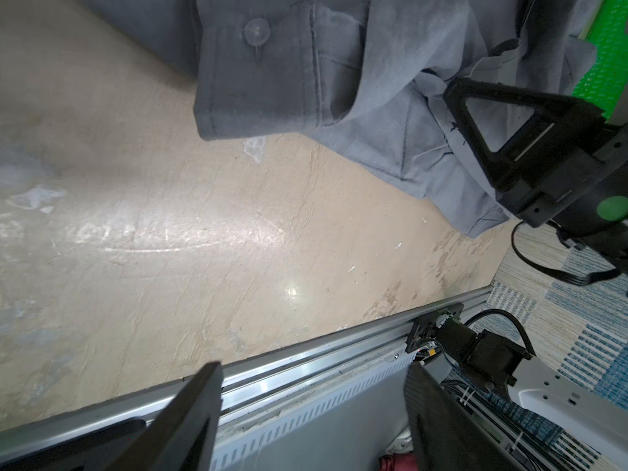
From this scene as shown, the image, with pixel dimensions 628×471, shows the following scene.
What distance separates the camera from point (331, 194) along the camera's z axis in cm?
22.7

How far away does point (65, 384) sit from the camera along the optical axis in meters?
0.161

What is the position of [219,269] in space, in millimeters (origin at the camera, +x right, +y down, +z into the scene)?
(-68, 23, 192)

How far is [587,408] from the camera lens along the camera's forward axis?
34.3cm

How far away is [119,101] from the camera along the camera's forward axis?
122 mm

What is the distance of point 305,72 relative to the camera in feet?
0.407

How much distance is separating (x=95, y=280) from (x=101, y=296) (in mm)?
11

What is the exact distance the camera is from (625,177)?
0.514 feet

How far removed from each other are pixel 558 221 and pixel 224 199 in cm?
22.9

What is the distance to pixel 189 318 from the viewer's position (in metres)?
0.193

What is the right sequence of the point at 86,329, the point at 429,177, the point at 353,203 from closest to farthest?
the point at 86,329
the point at 353,203
the point at 429,177

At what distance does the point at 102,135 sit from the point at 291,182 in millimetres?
112

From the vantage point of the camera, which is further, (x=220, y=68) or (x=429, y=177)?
(x=429, y=177)

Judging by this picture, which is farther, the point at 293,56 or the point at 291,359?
the point at 291,359

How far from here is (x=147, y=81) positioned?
0.411 feet

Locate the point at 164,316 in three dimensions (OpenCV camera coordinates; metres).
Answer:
(-0.102, 0.051, 0.181)

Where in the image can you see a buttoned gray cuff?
(269, 81)

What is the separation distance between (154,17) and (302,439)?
0.448m
